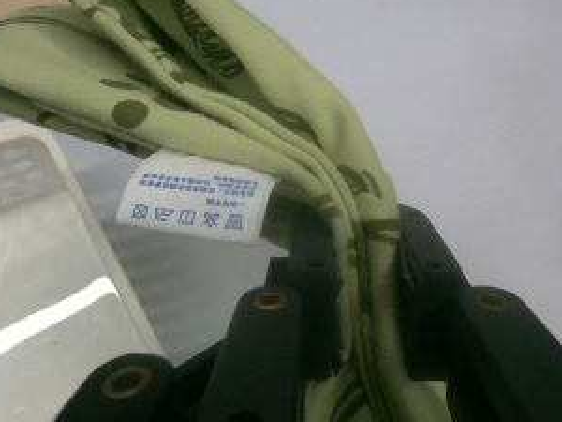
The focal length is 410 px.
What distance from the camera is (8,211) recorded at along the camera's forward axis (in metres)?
0.274

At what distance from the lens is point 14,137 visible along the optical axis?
0.217 metres

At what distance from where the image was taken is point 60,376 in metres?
0.262

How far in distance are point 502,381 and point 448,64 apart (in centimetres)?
40.9

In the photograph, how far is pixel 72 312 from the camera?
0.888ft

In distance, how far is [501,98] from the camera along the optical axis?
0.404 m

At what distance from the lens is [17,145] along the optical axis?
22.2cm

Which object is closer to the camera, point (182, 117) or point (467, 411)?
point (467, 411)

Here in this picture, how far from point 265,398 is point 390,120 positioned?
346 millimetres

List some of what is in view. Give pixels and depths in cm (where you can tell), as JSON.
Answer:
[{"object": "white care label", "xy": [197, 194], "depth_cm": 8.8}, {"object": "fabric", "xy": [229, 100]}]

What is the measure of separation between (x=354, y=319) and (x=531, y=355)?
3.8 cm

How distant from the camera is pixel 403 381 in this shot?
8.1cm

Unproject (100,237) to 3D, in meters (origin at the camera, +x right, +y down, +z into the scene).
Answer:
(-0.092, 0.013, 0.217)

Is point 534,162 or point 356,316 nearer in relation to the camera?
point 356,316

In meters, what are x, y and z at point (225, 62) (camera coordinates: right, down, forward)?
(-0.015, -0.041, 0.113)

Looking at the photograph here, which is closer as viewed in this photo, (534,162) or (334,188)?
(334,188)

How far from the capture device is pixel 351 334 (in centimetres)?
8.6

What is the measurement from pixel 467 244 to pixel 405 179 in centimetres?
8.3
